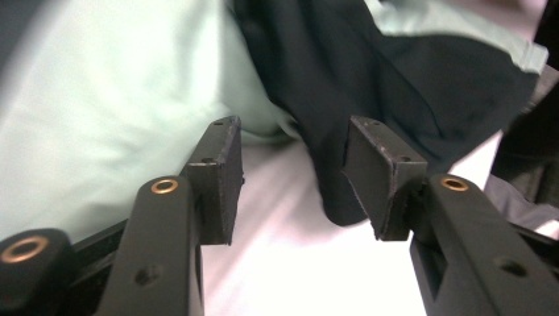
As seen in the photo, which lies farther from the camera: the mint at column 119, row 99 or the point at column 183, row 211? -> The mint at column 119, row 99.
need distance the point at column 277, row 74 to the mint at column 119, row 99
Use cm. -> 9.4 cm.
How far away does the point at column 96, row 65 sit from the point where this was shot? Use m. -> 0.171 m.
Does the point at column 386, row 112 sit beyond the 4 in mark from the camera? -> Yes.
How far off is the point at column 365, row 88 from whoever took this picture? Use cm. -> 17.9 cm.
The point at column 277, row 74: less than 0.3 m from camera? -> Yes.
